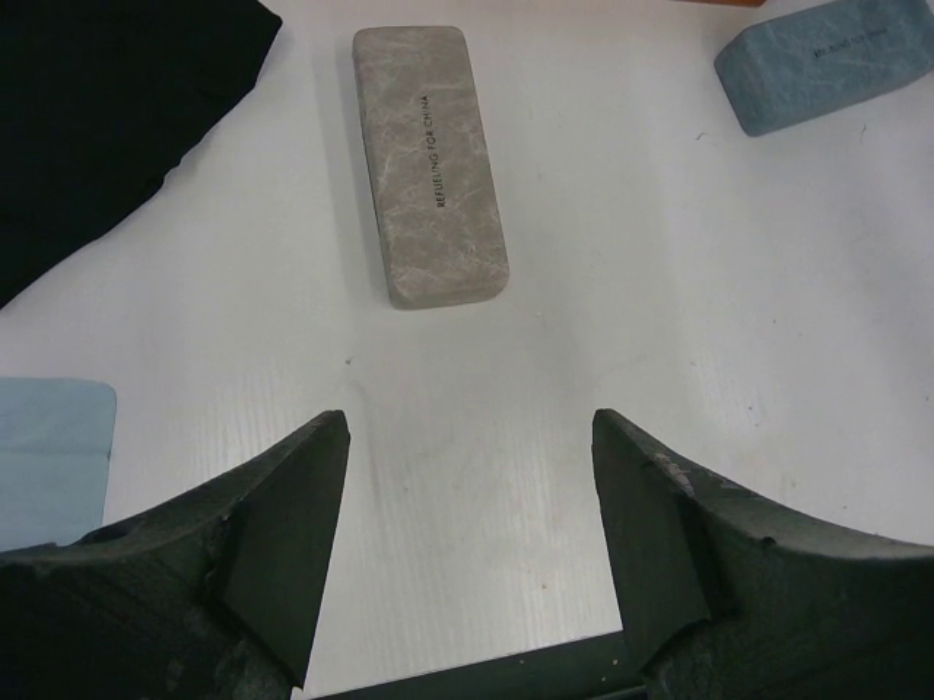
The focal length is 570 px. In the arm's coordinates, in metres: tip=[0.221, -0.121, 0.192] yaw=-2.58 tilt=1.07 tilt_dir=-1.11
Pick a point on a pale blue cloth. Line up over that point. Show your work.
Pale blue cloth: pixel (51, 452)
Where the gripper would land: (410, 440)
Error right in the picture ≈ -0.183 m
Error up in the picture ≈ -0.007 m
Picture right, in the arm's axes = (cos(yaw), sin(yaw)) = (cos(-2.58), sin(-2.58)) = (-0.846, -0.533)
Picture up, in the arm's axes = (-sin(yaw), cos(yaw)) = (0.533, -0.846)
Move = error right * picture right + error up * picture up = -0.183 * (-0.846, -0.533) + (-0.007) * (0.533, -0.846) = (0.151, 0.103) m
Goal = tip + move = (0.221, -0.121) + (0.151, 0.103) = (0.372, -0.018) m
Distance to move = sqrt(0.151^2 + 0.103^2) = 0.183 m
Lined up before the move (within 0.02 m)? 0.183 >= 0.02, so no
